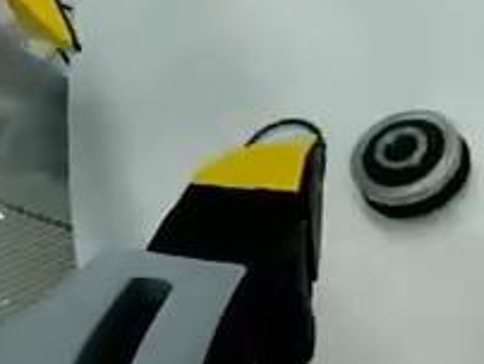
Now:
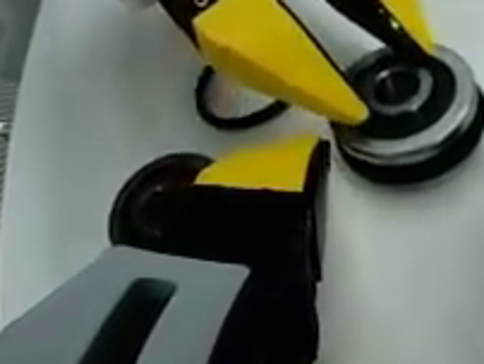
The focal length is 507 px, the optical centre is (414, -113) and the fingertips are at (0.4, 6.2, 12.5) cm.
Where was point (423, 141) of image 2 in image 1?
[424, 184]
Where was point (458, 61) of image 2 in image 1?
[447, 117]
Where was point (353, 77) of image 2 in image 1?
[367, 142]
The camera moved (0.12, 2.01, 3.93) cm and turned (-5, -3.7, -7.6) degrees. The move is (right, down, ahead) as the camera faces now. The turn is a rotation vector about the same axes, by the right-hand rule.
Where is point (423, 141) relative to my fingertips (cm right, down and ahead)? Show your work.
Same point in image 1: (424, 184)
Lens distortion: too large to triangulate
Depth by eye: about 11.5 cm
Right of the camera: about 0.2 cm
Down from the camera: about 6.3 cm
From the fingertips = (right, down, depth) - fingertips = (0.2, 6.3, 11.5) - (0.4, 6.2, 12.5) = (-0.2, 0.1, -1.0) cm
If I closed now, would that point be between the fingertips? yes
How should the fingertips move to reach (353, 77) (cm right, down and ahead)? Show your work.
Same point in image 1: (367, 142)
Lens distortion: too large to triangulate
Depth by eye: about 13.5 cm
Right of the camera: about -1.7 cm
Down from the camera: about 5.3 cm
From the fingertips = (right, down, depth) - fingertips = (-1.7, 5.3, 13.5) - (0.4, 6.2, 12.5) = (-2.1, -0.9, 1.0) cm
If I closed now, would that point be between the fingertips? maybe
